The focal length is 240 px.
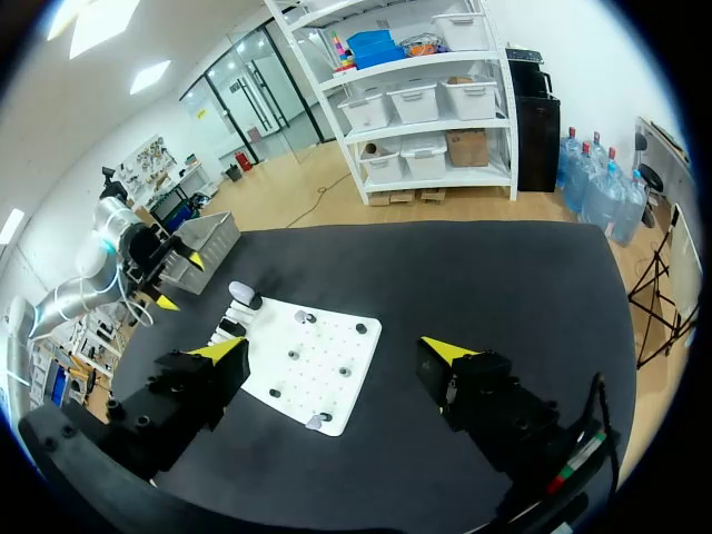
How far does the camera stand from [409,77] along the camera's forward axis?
1.305 meters

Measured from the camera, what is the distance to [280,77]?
2.674 metres

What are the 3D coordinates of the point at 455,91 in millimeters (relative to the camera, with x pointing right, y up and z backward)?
(612, 905, -916)

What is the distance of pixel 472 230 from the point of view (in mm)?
337

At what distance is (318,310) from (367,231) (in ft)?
0.576

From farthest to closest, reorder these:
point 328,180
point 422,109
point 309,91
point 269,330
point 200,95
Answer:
point 200,95, point 309,91, point 328,180, point 422,109, point 269,330

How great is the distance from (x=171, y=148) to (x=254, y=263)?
4705 mm

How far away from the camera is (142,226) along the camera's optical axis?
31.0cm

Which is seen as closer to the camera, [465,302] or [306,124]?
[465,302]

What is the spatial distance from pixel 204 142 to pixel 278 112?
2.390m

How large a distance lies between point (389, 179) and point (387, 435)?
164.6cm

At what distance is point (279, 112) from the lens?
275.4cm

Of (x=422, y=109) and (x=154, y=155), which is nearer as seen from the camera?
(x=422, y=109)

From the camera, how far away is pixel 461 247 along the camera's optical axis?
0.326 meters

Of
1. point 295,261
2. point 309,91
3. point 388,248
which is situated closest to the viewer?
point 388,248

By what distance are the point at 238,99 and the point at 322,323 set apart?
14.829 ft

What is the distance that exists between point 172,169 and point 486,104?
482.0 centimetres

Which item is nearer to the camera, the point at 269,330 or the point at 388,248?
the point at 269,330

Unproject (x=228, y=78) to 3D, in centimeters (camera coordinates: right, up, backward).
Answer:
(-200.5, 321.6, -287.6)

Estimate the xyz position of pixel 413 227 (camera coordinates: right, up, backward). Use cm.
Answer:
(12.4, 5.6, -39.5)

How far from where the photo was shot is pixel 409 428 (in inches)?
7.62

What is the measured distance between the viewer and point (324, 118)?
10.616ft

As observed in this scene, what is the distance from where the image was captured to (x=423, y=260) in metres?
0.339
